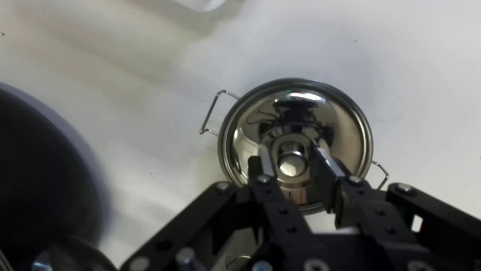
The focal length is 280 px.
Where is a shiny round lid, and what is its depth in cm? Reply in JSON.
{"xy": [296, 110], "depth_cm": 18.3}
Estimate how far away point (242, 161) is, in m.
0.197
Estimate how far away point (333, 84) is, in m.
0.200
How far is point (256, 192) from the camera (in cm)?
11.8
